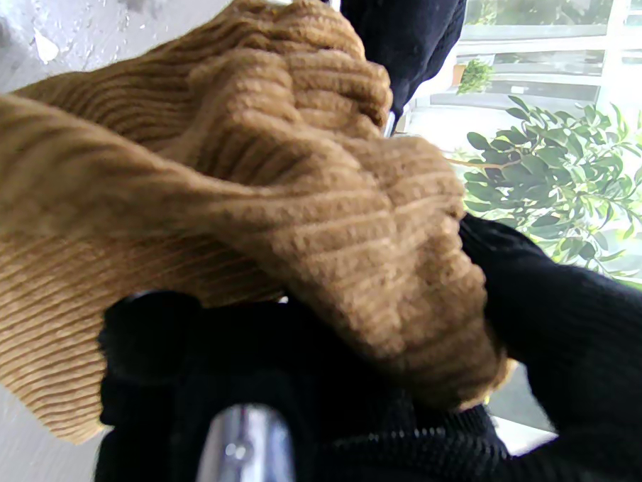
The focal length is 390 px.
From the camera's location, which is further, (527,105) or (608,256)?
(527,105)

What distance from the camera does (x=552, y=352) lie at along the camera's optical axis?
0.215 feet

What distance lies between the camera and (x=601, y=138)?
0.598 m

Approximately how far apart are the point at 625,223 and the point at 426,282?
60.6 cm

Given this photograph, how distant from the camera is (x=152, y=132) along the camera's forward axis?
96 millimetres

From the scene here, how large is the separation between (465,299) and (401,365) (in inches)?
0.70

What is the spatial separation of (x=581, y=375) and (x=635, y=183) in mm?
652

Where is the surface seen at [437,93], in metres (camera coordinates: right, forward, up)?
(0.215, 0.710, 0.272)

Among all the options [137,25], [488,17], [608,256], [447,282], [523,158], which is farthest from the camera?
[488,17]

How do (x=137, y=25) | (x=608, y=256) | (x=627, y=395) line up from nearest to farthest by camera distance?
(x=627, y=395), (x=137, y=25), (x=608, y=256)

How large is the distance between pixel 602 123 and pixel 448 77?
0.268 metres

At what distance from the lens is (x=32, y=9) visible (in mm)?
237

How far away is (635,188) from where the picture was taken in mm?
547

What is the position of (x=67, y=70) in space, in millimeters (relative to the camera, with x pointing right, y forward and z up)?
(-171, 263, 115)

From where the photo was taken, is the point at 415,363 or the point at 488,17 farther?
the point at 488,17

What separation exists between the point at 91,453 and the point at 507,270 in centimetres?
39.5

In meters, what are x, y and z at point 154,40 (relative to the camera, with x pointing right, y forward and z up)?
(-0.139, 0.324, 0.167)

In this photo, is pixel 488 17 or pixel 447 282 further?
pixel 488 17

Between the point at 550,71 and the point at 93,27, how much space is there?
0.716 meters

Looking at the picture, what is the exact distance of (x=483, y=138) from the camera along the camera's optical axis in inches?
25.42

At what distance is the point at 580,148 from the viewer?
0.598 meters

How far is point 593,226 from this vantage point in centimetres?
53.6

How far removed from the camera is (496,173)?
611mm
